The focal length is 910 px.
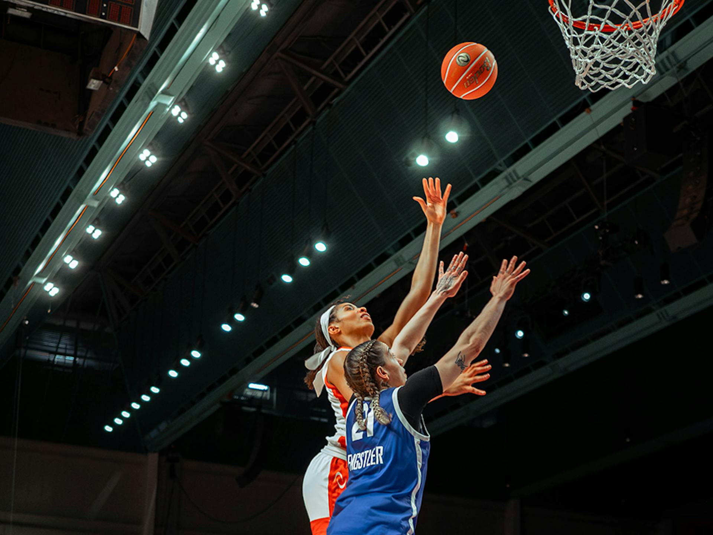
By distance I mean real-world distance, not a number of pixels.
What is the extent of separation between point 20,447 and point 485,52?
14900 mm

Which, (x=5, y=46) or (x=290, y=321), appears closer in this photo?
(x=5, y=46)

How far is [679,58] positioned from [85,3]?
7838mm

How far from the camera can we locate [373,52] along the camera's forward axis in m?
13.7

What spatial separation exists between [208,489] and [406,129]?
11.1m

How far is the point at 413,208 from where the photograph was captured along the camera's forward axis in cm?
1374

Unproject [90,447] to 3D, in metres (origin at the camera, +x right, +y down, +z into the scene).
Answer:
(-5.81, 3.94, 19.88)

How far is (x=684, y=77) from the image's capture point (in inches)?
522

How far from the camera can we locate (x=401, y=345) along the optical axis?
485 centimetres

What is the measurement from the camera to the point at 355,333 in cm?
512

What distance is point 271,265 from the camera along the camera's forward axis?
15781 millimetres

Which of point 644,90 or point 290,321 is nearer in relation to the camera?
point 644,90

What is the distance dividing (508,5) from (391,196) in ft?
11.9

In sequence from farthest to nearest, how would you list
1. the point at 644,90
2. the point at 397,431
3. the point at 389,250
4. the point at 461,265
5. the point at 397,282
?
the point at 397,282, the point at 389,250, the point at 644,90, the point at 461,265, the point at 397,431

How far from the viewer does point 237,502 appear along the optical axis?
20625 mm

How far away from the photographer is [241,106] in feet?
51.8

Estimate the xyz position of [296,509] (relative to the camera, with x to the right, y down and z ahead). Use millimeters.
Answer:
(-1371, 5560, 20891)

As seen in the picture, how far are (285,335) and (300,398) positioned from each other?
278 cm

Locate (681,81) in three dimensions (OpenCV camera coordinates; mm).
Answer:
(4927, -2816, 13750)

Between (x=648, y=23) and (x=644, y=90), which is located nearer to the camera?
(x=648, y=23)

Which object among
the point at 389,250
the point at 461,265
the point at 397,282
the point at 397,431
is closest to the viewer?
the point at 397,431

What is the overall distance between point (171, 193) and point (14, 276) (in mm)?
3804

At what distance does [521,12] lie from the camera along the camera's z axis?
37.1 ft
